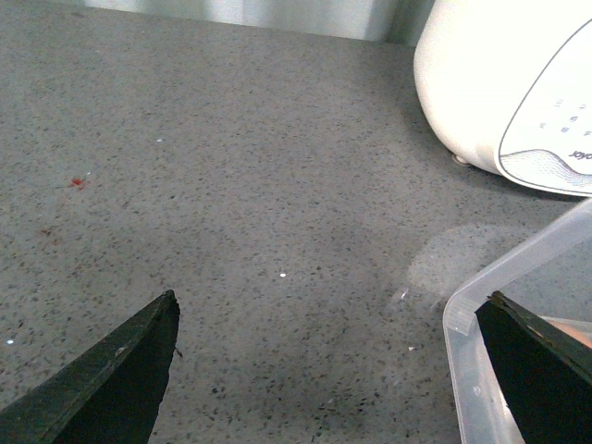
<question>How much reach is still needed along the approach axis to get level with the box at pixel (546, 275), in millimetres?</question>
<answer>Around 123 millimetres forward.</answer>
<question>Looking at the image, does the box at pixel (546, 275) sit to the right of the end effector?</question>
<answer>Yes</answer>
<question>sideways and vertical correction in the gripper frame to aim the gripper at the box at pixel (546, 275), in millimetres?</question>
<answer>Move 163 millimetres right and 84 millimetres down.</answer>
